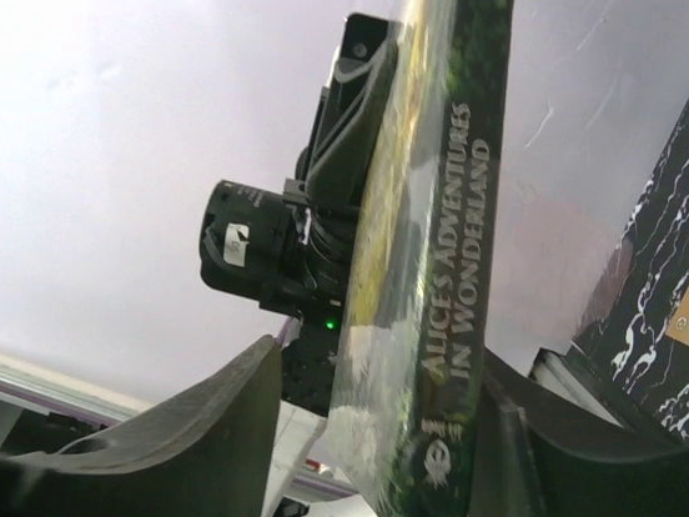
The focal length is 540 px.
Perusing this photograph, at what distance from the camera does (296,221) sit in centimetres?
34.5

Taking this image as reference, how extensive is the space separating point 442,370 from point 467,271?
0.018 m

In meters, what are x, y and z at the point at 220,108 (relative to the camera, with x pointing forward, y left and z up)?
(0.680, 0.152, 0.184)

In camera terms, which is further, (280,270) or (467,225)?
(280,270)

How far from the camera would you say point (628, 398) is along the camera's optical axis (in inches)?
20.77

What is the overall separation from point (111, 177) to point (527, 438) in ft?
2.346

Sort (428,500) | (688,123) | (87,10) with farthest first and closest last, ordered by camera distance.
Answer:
1. (87,10)
2. (688,123)
3. (428,500)

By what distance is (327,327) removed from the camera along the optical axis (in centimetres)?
35.4

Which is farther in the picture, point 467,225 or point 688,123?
point 688,123

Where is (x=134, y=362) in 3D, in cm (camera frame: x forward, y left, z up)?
(75.4, 28.9, -14.4)

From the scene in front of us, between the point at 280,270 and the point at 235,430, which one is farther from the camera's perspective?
the point at 280,270

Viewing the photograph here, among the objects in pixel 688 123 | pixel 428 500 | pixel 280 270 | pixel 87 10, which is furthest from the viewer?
pixel 87 10

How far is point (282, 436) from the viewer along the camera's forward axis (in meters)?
0.401

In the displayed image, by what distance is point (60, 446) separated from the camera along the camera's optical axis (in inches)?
31.50

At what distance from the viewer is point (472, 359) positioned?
3.51 inches

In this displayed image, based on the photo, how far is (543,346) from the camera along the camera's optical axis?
28.95 inches

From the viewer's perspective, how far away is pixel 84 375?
76.1 centimetres

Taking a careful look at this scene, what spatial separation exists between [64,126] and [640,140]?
723 millimetres

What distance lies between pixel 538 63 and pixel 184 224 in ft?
1.606

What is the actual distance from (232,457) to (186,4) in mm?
676

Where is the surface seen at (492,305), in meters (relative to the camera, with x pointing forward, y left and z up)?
(0.725, -0.202, -0.064)

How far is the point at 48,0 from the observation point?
66.4 centimetres

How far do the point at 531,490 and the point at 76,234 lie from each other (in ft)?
2.462
